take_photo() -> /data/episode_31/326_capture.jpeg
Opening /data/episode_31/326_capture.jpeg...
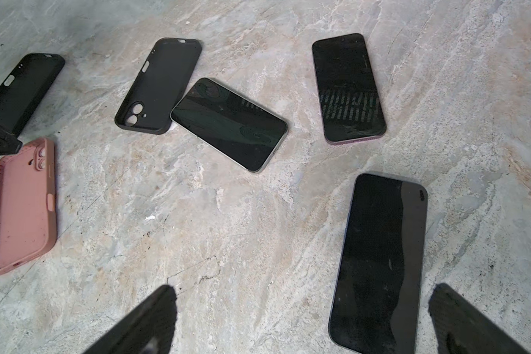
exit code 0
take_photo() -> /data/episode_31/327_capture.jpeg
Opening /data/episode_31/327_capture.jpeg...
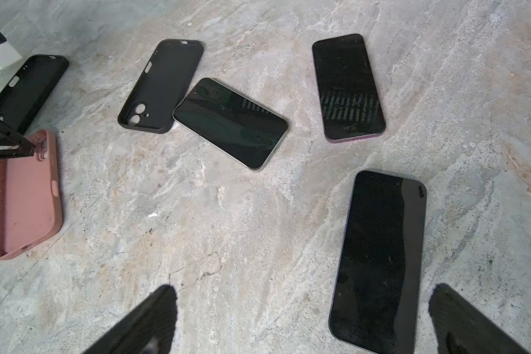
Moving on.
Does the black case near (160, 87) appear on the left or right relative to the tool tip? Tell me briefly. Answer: Left, no doubt.
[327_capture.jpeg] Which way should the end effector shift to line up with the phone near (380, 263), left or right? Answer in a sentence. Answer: That's right.
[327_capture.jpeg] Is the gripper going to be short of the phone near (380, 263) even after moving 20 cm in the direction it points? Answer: No
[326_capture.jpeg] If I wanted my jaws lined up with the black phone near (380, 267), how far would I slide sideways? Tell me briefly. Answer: For the black phone near (380, 267): 7.4 cm right.
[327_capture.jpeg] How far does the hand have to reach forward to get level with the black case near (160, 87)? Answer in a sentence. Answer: It's 31.0 cm.
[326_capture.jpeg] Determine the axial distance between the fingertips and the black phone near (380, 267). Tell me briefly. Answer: 10.1 cm along the approach axis.
